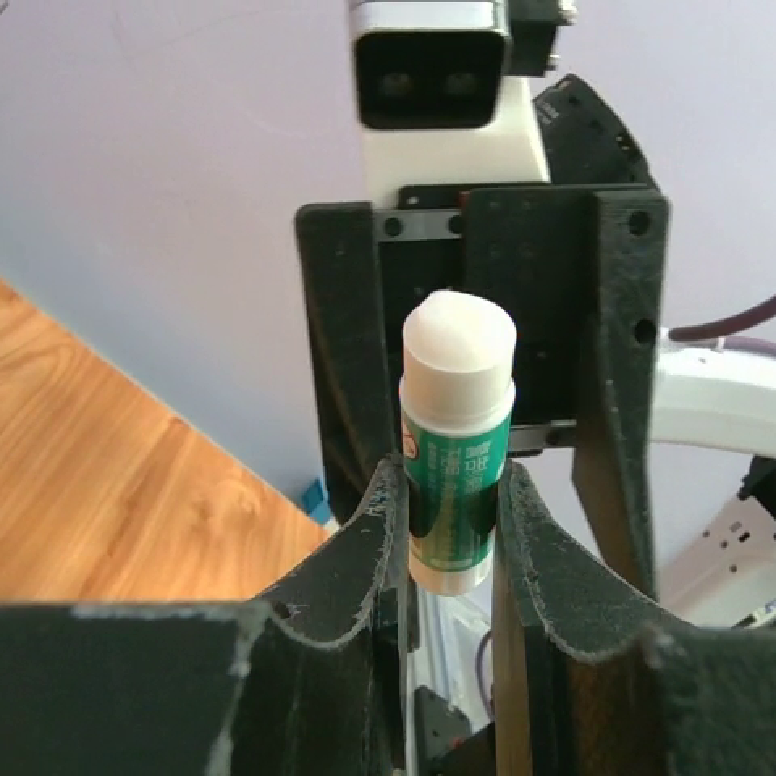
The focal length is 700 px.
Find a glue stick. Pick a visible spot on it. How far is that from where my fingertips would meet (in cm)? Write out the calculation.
Where the fingertips would meet: pixel (458, 476), depth ≈ 14.9 cm
Glue stick: pixel (459, 327), depth ≈ 10.9 cm
Ahead = object depth − fingertip depth = 10.9 − 14.9 = -4.0 cm
Right of the fingertips ≈ 0.1 cm
Down from the fingertips ≈ -2.8 cm
Total distance = √(ahead² + right² + down²) = √((-4.0)² + 0.1² + (-2.8)²) = 4.9 cm
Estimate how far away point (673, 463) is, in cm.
84.5
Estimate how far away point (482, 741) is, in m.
0.542
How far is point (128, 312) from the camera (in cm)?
67.8
